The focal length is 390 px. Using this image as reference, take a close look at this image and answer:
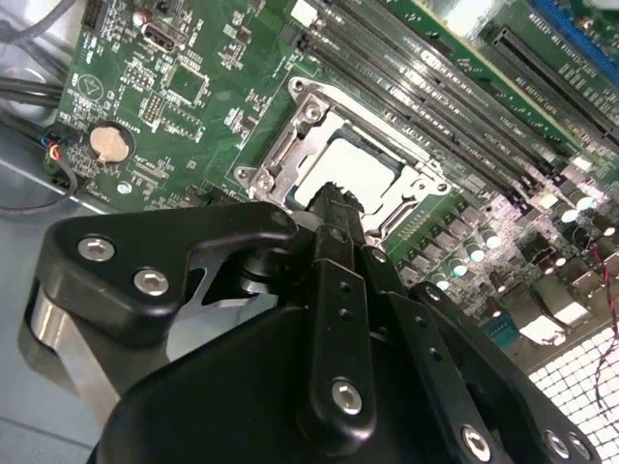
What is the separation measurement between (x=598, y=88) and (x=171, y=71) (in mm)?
201

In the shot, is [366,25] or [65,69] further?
[65,69]

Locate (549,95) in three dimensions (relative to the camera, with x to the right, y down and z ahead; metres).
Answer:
(0.112, -0.062, 0.175)

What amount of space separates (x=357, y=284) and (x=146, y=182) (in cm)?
16.4

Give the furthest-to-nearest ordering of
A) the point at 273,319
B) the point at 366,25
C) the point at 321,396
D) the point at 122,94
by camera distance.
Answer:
the point at 122,94 > the point at 366,25 > the point at 273,319 > the point at 321,396

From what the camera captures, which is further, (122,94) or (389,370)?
(122,94)

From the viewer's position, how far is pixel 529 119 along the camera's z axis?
17.2 centimetres

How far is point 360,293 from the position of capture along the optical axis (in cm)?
9.2

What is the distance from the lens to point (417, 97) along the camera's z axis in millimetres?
182

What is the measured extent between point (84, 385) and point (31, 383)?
0.104 meters

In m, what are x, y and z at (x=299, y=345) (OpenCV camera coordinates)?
(-0.002, 0.023, 0.077)

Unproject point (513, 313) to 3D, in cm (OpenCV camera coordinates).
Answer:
(12.8, 5.2, 23.7)

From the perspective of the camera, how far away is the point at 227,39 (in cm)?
17.3

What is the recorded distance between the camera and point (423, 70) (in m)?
0.174

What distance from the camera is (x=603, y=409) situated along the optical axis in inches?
7.66

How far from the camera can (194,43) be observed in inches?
6.87

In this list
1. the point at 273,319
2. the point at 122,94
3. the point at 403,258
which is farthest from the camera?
the point at 403,258

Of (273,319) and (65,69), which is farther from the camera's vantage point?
(65,69)

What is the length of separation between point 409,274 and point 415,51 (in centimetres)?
12.6

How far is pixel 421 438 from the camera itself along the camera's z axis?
0.068 meters

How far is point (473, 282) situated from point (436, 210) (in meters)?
0.063

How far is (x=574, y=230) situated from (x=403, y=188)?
10.3 cm

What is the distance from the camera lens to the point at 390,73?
176mm
